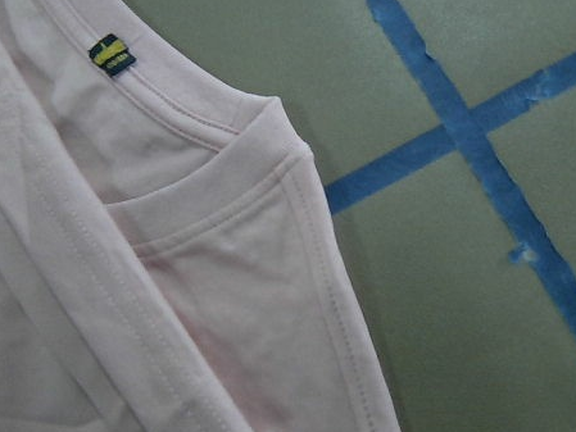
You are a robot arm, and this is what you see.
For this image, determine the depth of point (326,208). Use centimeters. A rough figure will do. Looks like 19 cm.
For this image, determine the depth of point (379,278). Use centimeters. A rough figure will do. Looks like 18 cm.
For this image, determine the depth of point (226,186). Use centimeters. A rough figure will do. Looks like 20 cm.
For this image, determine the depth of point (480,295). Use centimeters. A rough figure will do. Looks like 18 cm.
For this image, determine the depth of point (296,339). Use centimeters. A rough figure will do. Looks like 18 cm.
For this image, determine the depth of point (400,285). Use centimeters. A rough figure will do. Looks like 18 cm.
